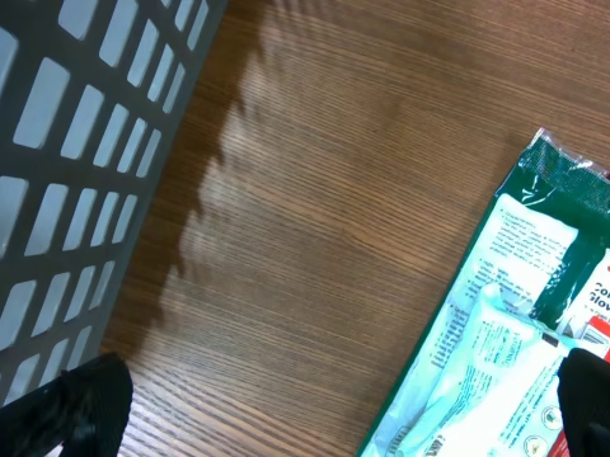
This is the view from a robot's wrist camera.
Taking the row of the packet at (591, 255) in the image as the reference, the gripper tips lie below it.
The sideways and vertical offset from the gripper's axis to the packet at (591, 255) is 152 mm right and 53 mm down.
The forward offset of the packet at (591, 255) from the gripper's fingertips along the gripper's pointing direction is 149 mm.
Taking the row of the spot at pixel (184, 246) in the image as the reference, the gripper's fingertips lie below it.
